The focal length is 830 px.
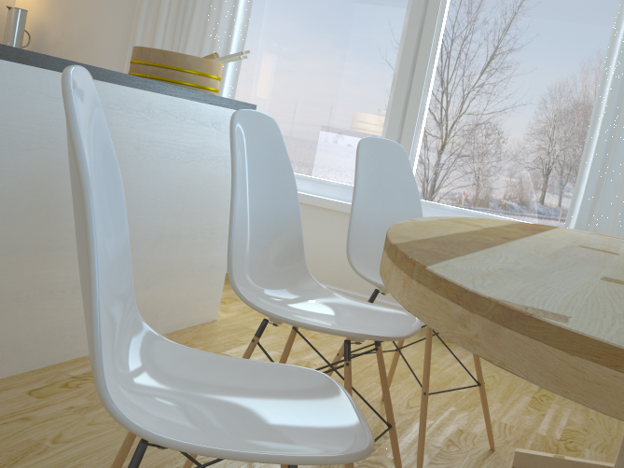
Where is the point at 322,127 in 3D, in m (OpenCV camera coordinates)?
(0.06, -0.60, 4.60)

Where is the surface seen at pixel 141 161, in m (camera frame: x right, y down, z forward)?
(-0.59, -0.25, 2.81)

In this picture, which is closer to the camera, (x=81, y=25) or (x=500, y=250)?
(x=500, y=250)

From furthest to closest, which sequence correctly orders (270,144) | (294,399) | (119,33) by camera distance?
(119,33) > (270,144) > (294,399)

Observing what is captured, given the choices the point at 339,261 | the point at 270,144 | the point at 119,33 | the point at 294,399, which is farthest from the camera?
the point at 119,33

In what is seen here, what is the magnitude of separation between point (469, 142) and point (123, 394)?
134 inches

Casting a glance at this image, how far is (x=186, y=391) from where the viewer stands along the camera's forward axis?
1263 mm

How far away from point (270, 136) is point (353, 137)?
2.49 metres

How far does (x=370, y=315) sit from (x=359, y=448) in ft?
3.17

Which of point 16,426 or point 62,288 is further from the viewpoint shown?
point 62,288

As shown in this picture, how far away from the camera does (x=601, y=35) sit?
13.2 ft

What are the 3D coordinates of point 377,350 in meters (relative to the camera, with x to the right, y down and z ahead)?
(0.16, 0.28, 2.03)

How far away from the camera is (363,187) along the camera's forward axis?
104 inches

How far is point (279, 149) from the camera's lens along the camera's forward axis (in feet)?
6.94

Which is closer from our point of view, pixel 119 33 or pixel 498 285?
pixel 498 285

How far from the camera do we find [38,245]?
2.43 meters

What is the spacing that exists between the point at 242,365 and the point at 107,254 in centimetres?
30

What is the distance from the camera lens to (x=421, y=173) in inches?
173

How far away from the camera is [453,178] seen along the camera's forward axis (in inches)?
171

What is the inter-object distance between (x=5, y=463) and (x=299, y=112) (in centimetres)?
308

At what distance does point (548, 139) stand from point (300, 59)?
4.70 feet

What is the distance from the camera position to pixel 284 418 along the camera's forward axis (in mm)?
1223

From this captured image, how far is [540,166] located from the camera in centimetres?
417
